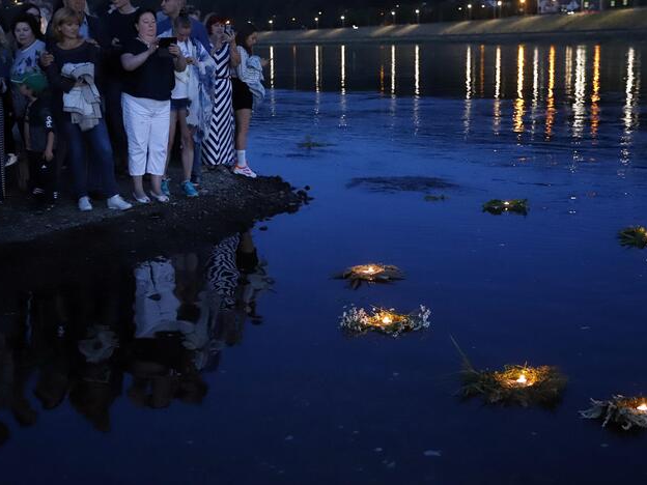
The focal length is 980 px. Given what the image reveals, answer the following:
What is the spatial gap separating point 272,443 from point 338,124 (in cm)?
1454

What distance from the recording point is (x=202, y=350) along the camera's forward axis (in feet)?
20.6

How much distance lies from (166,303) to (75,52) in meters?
3.11

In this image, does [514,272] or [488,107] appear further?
[488,107]

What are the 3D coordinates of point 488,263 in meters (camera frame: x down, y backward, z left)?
(0.18, -8.33, -1.40)

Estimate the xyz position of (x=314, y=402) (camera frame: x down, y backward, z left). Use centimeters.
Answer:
(90, -551, 5)

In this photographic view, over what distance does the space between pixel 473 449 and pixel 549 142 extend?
1115cm

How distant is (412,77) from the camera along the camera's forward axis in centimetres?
3405

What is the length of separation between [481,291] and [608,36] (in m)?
63.4

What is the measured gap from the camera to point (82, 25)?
9.86 m

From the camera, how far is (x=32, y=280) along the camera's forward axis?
7.69 meters

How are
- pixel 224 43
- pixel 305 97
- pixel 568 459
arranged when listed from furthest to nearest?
1. pixel 305 97
2. pixel 224 43
3. pixel 568 459

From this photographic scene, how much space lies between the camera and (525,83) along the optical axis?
28.4 metres

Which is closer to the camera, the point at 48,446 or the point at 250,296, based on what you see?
the point at 48,446

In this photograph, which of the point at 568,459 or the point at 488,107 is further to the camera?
the point at 488,107

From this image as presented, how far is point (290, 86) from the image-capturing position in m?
31.7

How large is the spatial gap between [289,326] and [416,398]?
1.51 metres

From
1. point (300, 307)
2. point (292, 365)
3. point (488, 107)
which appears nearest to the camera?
point (292, 365)

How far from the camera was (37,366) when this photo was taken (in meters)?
6.01

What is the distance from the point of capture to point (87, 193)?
989cm

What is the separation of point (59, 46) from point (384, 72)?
98.6ft

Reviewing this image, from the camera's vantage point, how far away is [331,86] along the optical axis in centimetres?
3090

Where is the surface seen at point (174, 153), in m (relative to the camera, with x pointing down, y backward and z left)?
(-1.13, -12.46, 1.90)
